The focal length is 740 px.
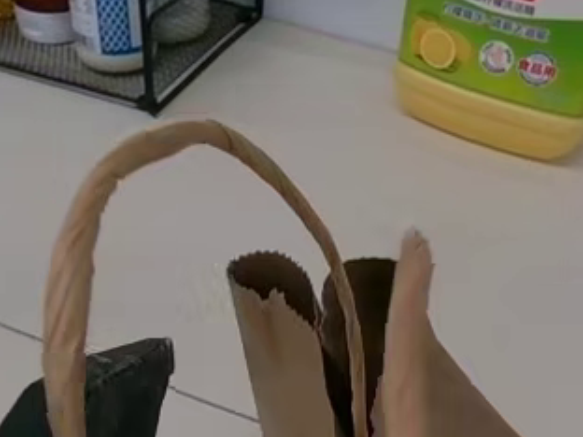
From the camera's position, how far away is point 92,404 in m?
0.072

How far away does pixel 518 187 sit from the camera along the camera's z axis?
489mm

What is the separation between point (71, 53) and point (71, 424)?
0.544 m

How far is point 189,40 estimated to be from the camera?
0.597m

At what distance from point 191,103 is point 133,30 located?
63 millimetres

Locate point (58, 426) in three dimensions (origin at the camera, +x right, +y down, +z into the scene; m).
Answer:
(-0.021, 0.019, 0.067)

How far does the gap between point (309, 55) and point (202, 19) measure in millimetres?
87

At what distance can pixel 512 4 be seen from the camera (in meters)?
0.464

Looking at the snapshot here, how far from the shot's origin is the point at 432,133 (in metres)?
0.537

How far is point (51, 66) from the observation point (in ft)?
1.825

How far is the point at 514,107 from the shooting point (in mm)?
497

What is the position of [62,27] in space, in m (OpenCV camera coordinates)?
(-0.168, -0.141, 0.575)

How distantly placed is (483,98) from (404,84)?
60mm

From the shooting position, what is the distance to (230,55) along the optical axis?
1.959 ft

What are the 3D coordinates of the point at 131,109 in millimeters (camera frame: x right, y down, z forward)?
(-108, -74, 522)

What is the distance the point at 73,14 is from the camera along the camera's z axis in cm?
53.5
